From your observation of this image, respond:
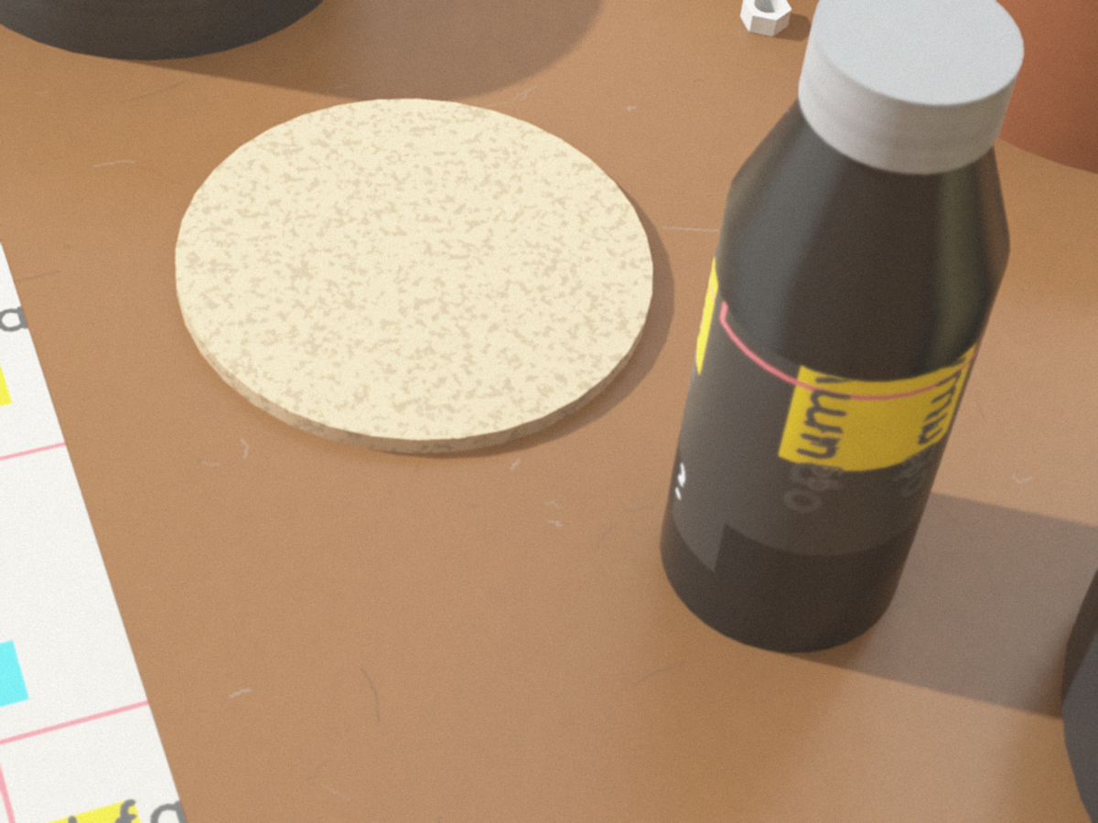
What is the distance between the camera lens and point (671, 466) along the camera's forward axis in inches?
16.34

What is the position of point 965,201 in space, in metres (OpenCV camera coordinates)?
(0.061, -0.031, 0.319)

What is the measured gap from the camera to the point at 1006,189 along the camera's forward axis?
0.474 metres

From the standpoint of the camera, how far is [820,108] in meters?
0.312

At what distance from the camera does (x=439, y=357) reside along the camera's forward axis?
42.3 centimetres

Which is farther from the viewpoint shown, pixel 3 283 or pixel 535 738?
pixel 3 283

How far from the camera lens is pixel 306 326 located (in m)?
0.425

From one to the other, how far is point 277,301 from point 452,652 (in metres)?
0.086

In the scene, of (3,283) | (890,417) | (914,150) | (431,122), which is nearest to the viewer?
(914,150)

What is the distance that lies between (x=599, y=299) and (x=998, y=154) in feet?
0.344

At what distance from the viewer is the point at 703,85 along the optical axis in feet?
1.601

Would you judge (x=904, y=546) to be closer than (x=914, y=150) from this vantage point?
No

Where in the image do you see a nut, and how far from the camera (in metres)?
[766, 16], 0.498 metres

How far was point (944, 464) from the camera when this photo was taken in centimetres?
42.1

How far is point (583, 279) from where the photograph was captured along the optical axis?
1.443 ft

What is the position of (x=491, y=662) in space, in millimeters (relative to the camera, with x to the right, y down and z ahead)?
(-10, 44, 383)

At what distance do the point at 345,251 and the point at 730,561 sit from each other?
0.368 ft

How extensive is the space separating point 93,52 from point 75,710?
16.9cm
